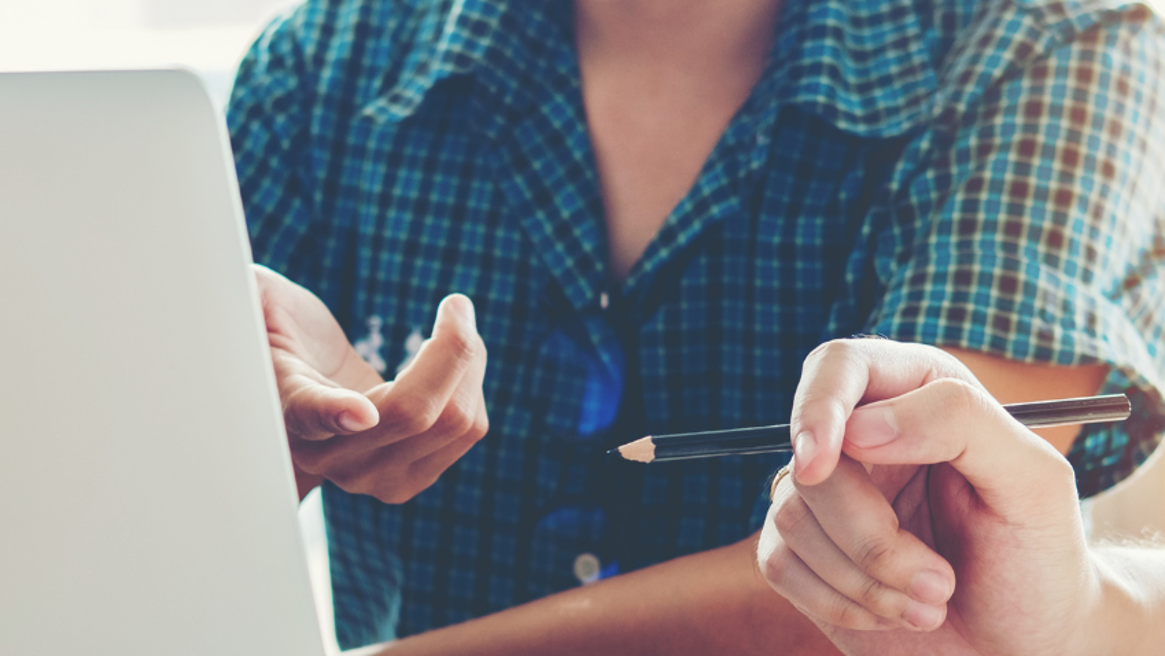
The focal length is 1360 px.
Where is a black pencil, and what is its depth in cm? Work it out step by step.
Position in the image: (781, 432)
Edges: (616, 454), (1134, 406)
Size in pixels = sqrt((1134 - 616)^2 + (454 - 406)^2) = 520 px
Real size ≈ 17.0 cm
Distance from the camera = focal length * real size / size in pixels = 1360 * 17.0 / 520 = 44.5 cm
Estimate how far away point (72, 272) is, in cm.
37.2
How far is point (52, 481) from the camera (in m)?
0.388
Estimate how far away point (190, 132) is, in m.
0.362
